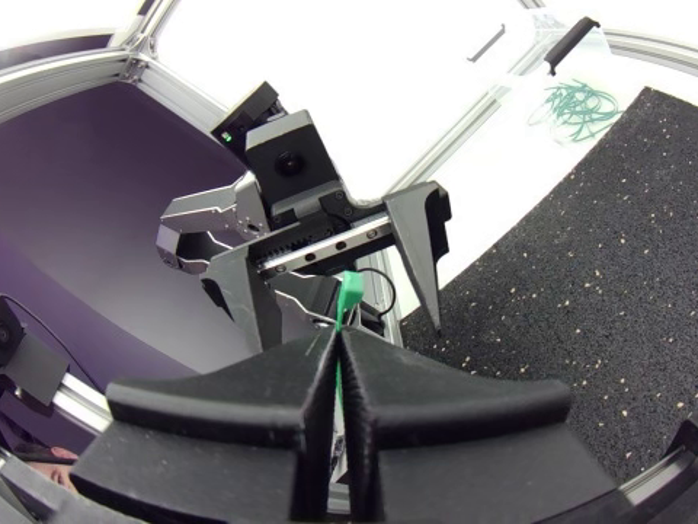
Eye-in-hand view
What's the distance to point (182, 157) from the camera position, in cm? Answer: about 209.5 centimeters
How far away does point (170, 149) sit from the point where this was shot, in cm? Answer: about 206.3 centimeters
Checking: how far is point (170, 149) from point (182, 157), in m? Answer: about 0.121 meters
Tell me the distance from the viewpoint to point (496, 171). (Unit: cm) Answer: about 56.5 centimeters
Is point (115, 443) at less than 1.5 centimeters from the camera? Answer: no
